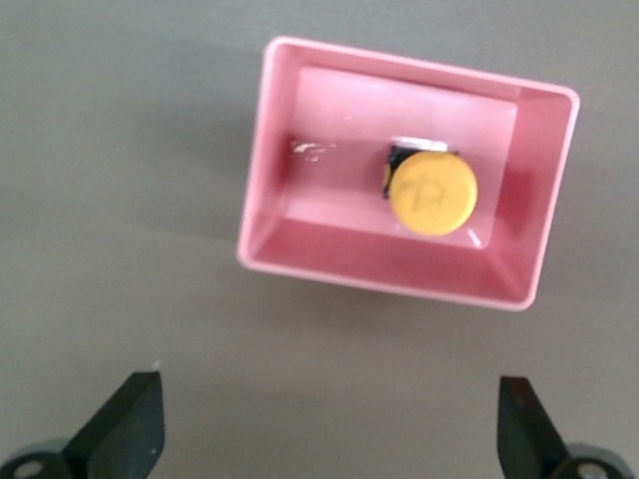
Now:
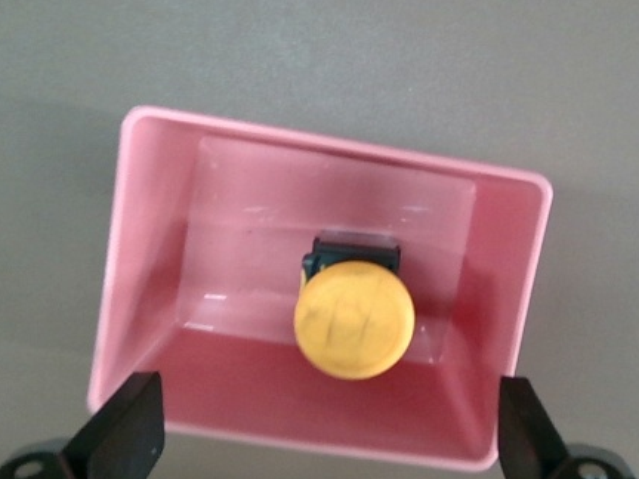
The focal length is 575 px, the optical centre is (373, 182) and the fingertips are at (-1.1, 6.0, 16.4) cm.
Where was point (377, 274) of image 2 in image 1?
[451, 159]
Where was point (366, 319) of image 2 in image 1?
[442, 191]
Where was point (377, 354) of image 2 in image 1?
[450, 216]
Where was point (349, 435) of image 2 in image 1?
[423, 285]
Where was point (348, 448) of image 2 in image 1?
[423, 291]
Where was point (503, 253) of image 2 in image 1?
[540, 153]
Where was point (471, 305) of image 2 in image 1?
[511, 199]
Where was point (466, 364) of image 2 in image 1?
[507, 240]
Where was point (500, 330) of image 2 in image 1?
[536, 212]
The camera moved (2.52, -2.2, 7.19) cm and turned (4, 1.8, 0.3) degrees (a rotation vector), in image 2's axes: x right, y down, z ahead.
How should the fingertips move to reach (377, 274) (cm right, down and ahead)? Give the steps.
Same point in image 1: (451, 159)
Lens distortion: small
Corrected for the turn = (451, 159) rotated by (-4, -1.8, -0.3) degrees = (433, 199)
Shift in y = 199 - 274 = -75 px
Pixels from centre = 199 - 182 = 17 px
Depth = (focal length * move down - pixels from centre * move ahead) / shift = (575 * (-2.2) - 17 * 7.19) / (-75) = (-1265 - 122.23) / (-75) = -1387.23 / (-75) = 18.5 cm
Right of the camera = (x - centre x) * depth / focal length = (377 - 373) * 18.5 / 575 = 0.1 cm
Down from the camera = (y - centre y) * depth / focal length = (274 - 182) * 18.5 / 575 = 3.0 cm
Offset = (right, down, depth) - fingertips = (0.1, 3.0, 18.5) - (-1.1, 6.0, 16.4) = (1.2, -3.0, 2.1) cm
If I closed now, would that point be between the fingertips? no
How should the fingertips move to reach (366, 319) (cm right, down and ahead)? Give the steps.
Same point in image 1: (442, 191)
Lens distortion: small
Corrected for the turn = (442, 191) rotated by (-4, -1.8, -0.3) degrees = (424, 231)
Shift in y = 231 - 319 = -88 px
Pixels from centre = 231 - 182 = 49 px
Depth = (focal length * move down - pixels from centre * move ahead) / shift = (575 * (-2.2) - 49 * 7.19) / (-88) = (-1265 - 352.31) / (-88) = -1617.31 / (-88) = 18.4 cm
Right of the camera = (x - centre x) * depth / focal length = (366 - 373) * 18.4 / 575 = -0.2 cm
Down from the camera = (y - centre y) * depth / focal length = (319 - 182) * 18.4 / 575 = 4.4 cm
Offset = (right, down, depth) - fingertips = (-0.2, 4.4, 18.4) - (-1.1, 6.0, 16.4) = (0.9, -1.6, 2.0) cm
If I closed now, would that point be between the fingertips? no
